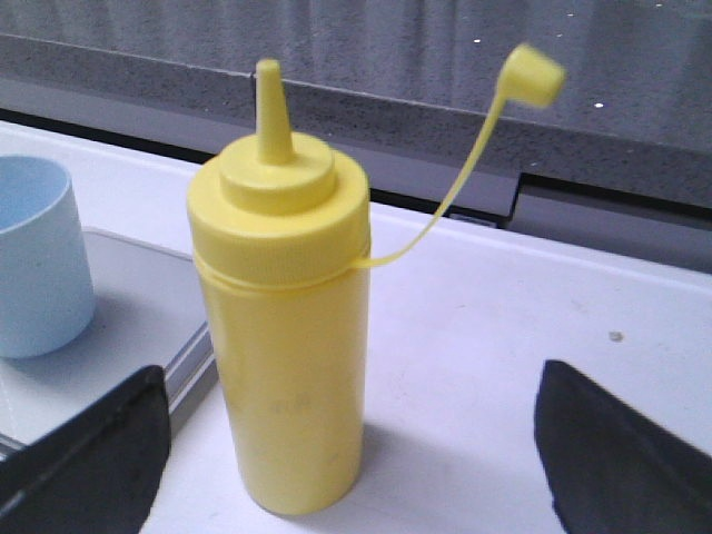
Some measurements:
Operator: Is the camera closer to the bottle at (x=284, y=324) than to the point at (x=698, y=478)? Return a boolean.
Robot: false
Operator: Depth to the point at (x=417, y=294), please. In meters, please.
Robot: ~0.385 meters
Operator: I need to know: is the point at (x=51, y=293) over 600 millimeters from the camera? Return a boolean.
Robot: false
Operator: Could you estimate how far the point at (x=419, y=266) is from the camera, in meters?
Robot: ~0.409 meters
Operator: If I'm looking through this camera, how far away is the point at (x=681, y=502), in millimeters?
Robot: ~68 millimeters
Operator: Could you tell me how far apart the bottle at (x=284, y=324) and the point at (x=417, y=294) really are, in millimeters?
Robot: ~217 millimeters
